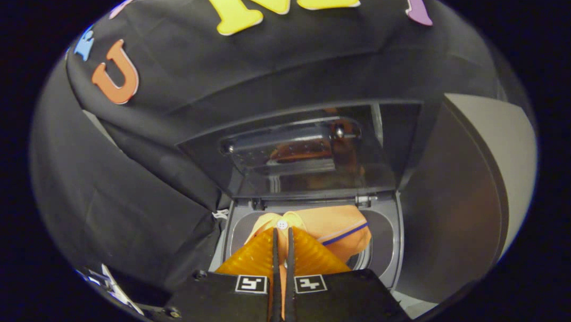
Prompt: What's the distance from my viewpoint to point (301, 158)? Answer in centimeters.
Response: 21.9 centimeters, roughly.

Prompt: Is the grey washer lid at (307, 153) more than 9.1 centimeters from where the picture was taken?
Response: Yes.

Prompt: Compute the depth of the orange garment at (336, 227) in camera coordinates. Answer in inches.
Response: It's 5.7 inches away.

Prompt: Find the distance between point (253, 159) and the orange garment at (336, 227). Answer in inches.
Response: Looks like 5.9 inches.

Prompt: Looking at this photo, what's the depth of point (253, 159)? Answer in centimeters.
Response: 23.7 centimeters from the camera.

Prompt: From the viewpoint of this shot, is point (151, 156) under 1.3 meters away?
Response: Yes.

